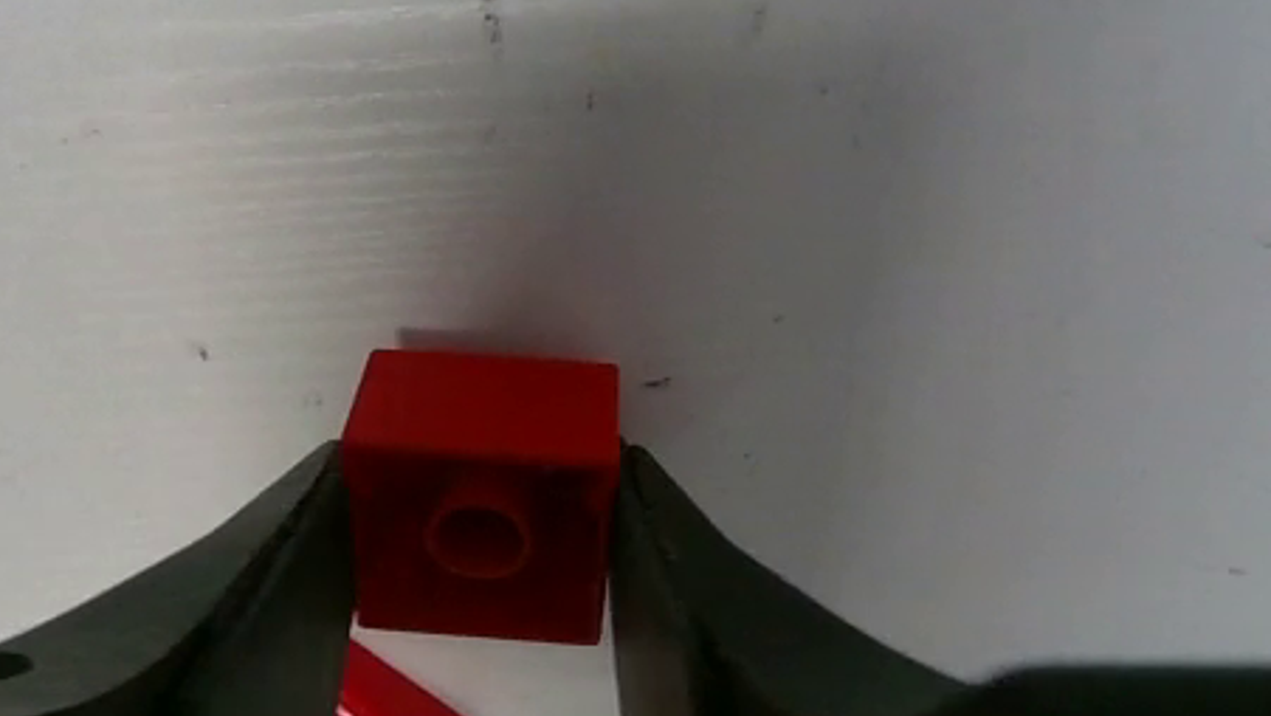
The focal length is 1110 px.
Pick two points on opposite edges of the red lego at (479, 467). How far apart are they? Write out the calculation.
Actual size ≈ 3.6 cm
Edge pixels: (468, 635), (487, 357)
Apparent size = √((487 - 468)² + (635 - 357)²) = 279 px
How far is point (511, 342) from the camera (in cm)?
14.5
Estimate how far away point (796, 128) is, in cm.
12.5
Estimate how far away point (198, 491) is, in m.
0.167
